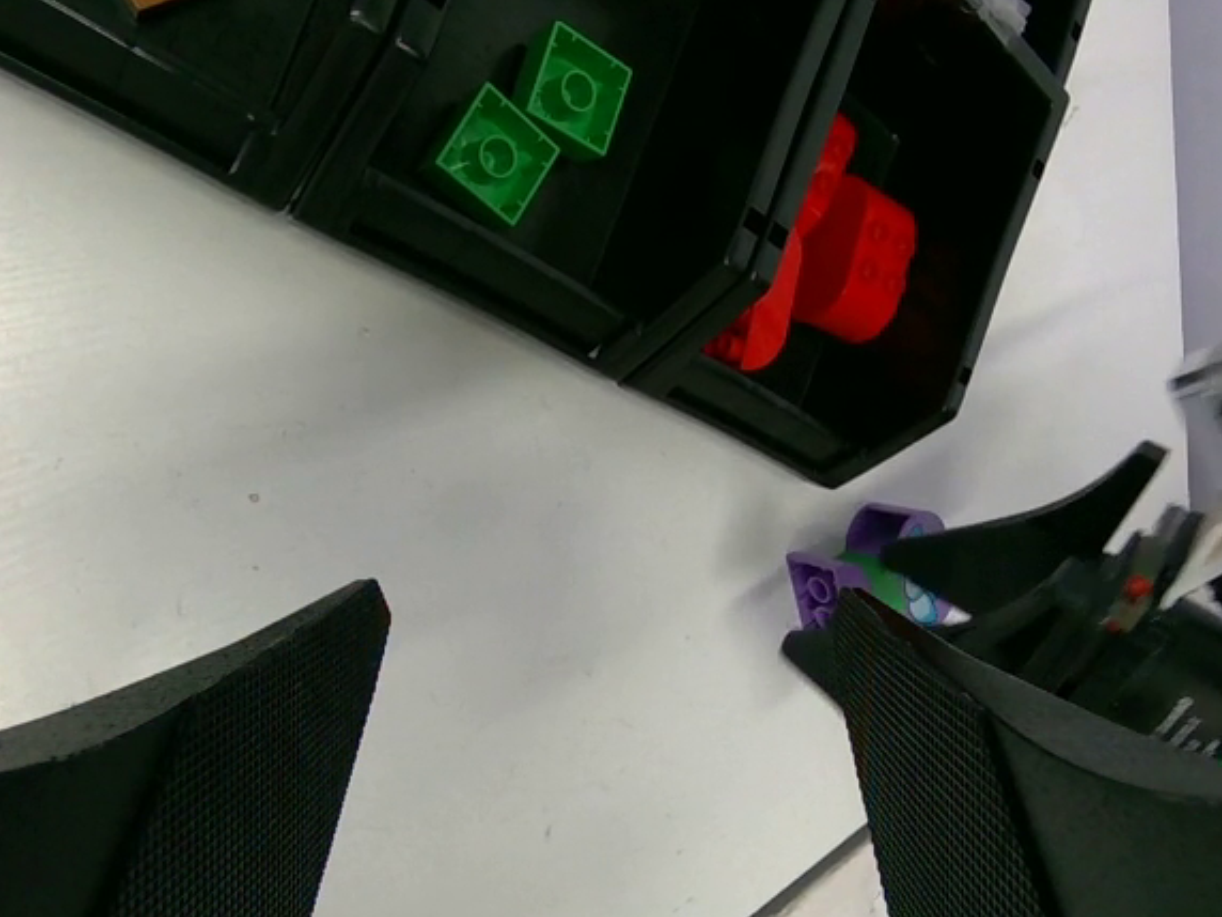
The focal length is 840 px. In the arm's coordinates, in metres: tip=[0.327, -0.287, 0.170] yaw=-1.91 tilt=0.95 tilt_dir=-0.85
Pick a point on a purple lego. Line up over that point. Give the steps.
Purple lego: pixel (819, 578)
Going straight down, the gripper lands at: (359, 511)
Error right in the picture ≈ 0.205 m
Error up in the picture ≈ -0.041 m
Picture right, in the arm's axes = (cos(yaw), sin(yaw)) = (cos(-1.91), sin(-1.91)) = (-0.333, -0.943)
Picture up, in the arm's axes = (-sin(yaw), cos(yaw)) = (0.943, -0.333)
Move = error right * picture right + error up * picture up = 0.205 * (-0.333, -0.943) + (-0.041) * (0.943, -0.333) = (-0.107, -0.180) m
Goal = tip + move = (0.327, -0.287) + (-0.107, -0.180) = (0.220, -0.467) m
Length of the move = sqrt((-0.107)^2 + (-0.180)^2) = 0.209 m
Lined up before the move (within 0.02 m)? 0.209 >= 0.02, so no
